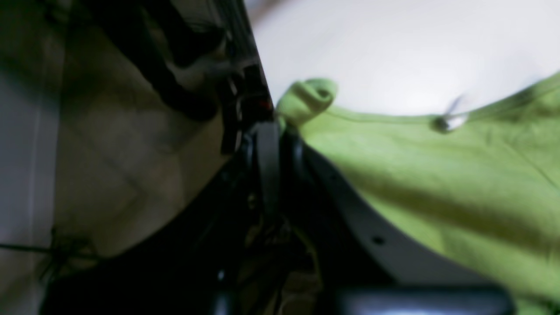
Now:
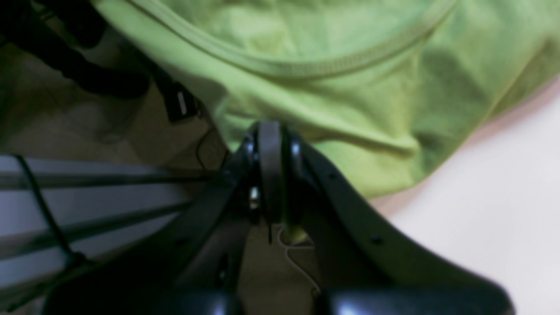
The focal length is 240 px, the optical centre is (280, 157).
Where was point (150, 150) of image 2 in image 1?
[194, 172]
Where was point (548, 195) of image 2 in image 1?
out of view
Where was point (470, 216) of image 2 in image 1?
out of view
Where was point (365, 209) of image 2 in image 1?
on the gripper
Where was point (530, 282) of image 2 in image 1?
out of view
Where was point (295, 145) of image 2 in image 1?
on the gripper
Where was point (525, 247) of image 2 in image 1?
out of view
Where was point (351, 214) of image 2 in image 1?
on the gripper
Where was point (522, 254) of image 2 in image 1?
out of view
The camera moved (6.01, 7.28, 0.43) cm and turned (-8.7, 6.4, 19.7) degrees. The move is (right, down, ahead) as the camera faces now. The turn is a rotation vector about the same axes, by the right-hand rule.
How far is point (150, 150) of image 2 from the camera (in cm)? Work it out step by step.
In image 1: (194, 172)
Lens distortion: small
Corrected for the turn = (194, 172) rotated by (8.7, -6.4, -19.7) degrees = (168, 170)
Disparity in y = 170 - 150 = 20 px
Pixels from centre = 170 - 157 = 13 px
Depth = (focal length * move down - pixels from centre * move ahead) / disparity = (240 * 7.28 - 13 * 0.43) / 20 = (1747.2 - 5.59) / 20 = 1741.61 / 20 = 87.1 cm
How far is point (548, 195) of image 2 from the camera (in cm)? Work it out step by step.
In image 1: out of view, so can't triangulate
Depth: about 13.4 cm
